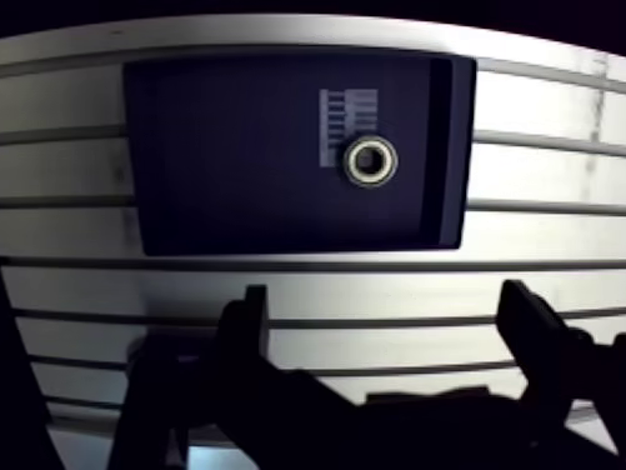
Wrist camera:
Could you work out the distance between the bearing at <371, 159> and the surface at <33, 208> (cm)? Digits only.
Answer:
25
What is the direct line distance between the surface at <532, 33> and the surface at <539, 286> (cm)? Digits only.
Answer:
20
Camera-to-bearing at <371, 159> range (cm)? Digits only.
Answer:
31
what is distance of the surface at <532, 33> to the camera
(Unit: cm) Digits only.
Answer:
28
what is distance of the surface at <596, 315> to the camera
(Unit: cm) Digits only.
Answer:
39
